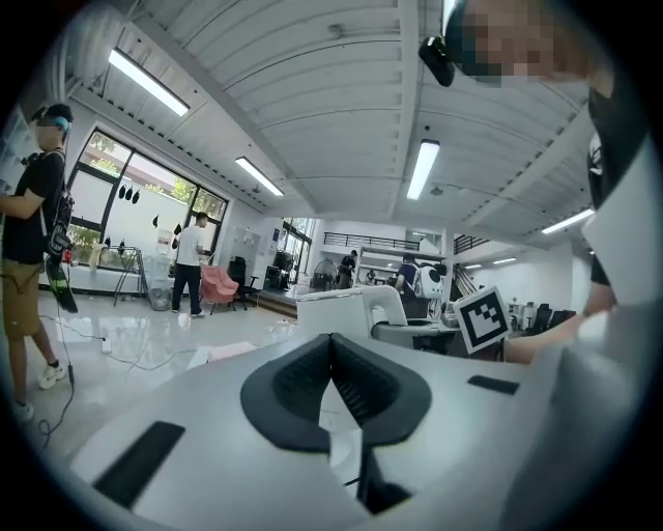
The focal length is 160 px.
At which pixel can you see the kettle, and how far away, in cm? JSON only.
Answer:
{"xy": [347, 309], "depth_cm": 24.1}

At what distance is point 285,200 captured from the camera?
13.093 feet

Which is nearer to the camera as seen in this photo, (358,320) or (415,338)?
(415,338)

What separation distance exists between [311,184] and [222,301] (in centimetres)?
288.7

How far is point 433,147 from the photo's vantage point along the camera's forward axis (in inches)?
46.66

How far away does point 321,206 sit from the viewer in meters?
4.033

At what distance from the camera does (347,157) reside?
2.084m

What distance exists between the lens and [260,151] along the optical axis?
1929 mm

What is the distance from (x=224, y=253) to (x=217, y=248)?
34.4 centimetres

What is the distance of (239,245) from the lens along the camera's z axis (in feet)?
11.514

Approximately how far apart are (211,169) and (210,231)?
149.7cm

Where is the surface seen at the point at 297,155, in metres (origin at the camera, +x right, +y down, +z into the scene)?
(-0.490, -1.674, 2.180)

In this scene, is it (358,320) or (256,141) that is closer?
(358,320)

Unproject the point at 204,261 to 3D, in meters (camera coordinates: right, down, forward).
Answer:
(-3.082, 0.032, 3.288)

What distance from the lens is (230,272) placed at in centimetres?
318.3

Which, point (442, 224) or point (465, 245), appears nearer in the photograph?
point (442, 224)

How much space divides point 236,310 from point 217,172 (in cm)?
305.8

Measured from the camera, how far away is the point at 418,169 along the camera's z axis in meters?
1.574
